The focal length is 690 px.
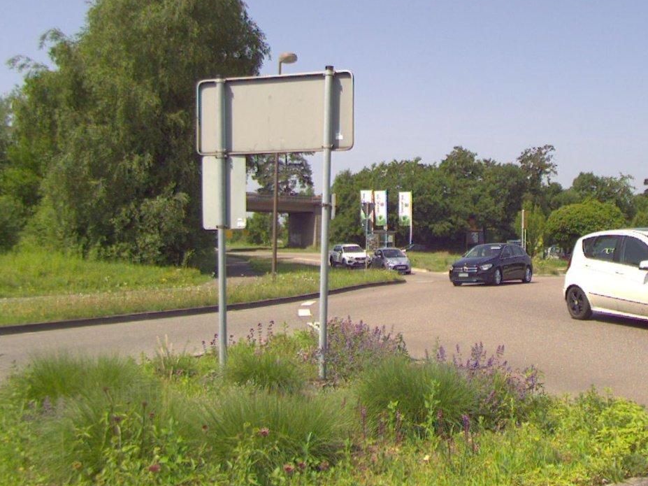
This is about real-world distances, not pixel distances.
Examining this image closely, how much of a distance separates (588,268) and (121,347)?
24.8ft

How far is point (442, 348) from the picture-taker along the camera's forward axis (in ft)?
29.6

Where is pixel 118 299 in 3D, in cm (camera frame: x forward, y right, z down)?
(1454, -412, 110)

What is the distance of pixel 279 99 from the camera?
7131 mm

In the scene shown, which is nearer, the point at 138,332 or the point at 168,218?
the point at 138,332

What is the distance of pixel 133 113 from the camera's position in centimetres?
3085

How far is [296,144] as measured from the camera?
7031mm

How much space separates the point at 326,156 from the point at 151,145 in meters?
27.1

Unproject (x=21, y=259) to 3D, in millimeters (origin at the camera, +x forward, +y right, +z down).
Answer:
(24769, -10231, 512)

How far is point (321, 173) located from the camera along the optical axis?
6.83m

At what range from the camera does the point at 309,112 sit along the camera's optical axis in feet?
23.1

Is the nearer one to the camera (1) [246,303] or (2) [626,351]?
(2) [626,351]

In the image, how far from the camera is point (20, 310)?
1317 cm

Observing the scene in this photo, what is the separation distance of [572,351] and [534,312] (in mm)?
3656

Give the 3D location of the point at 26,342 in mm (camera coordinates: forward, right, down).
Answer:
(10138, -4121, 1340)

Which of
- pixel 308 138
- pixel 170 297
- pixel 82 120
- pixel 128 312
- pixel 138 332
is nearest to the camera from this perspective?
pixel 308 138

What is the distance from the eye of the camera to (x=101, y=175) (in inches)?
1211

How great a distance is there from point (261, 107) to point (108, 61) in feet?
91.0

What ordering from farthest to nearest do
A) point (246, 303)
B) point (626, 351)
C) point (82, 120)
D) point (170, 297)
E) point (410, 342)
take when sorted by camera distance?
point (82, 120) → point (246, 303) → point (170, 297) → point (410, 342) → point (626, 351)

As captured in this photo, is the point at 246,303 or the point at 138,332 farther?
the point at 246,303

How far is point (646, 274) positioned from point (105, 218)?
83.5 ft

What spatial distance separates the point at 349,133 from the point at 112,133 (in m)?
26.8

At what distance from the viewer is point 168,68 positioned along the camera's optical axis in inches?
1202
